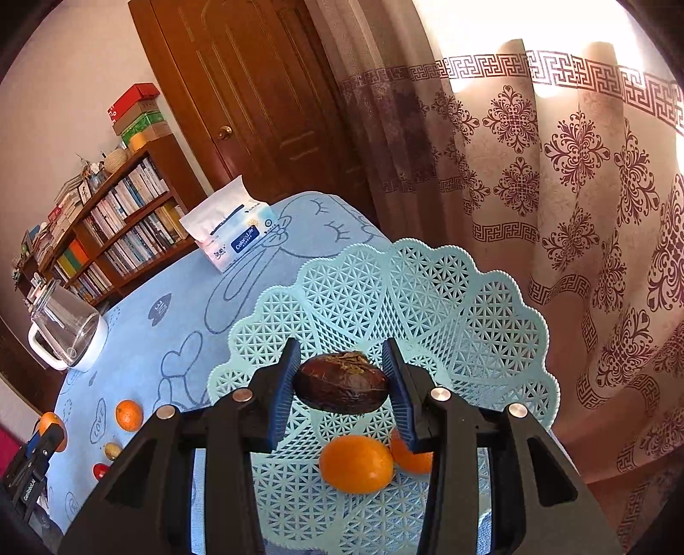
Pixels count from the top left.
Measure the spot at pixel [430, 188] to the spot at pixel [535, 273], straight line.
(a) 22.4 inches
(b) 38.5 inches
(a)
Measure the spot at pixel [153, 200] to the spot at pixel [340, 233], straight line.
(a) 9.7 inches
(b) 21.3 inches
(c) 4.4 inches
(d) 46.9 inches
(d)
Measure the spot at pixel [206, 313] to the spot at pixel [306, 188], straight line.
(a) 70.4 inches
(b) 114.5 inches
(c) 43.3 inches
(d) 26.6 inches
(c)
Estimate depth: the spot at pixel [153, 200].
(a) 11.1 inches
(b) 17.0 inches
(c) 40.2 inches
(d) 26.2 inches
(c)
